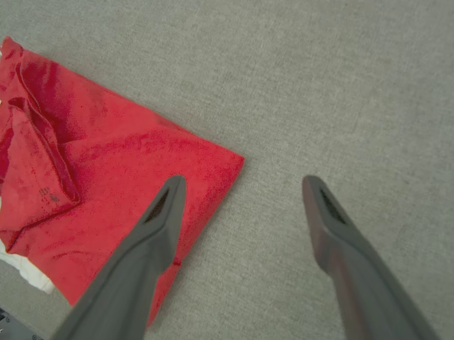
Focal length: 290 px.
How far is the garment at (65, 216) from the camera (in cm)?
23.0
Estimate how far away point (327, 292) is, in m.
0.20
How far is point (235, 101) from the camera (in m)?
0.23
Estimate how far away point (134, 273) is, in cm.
7.0
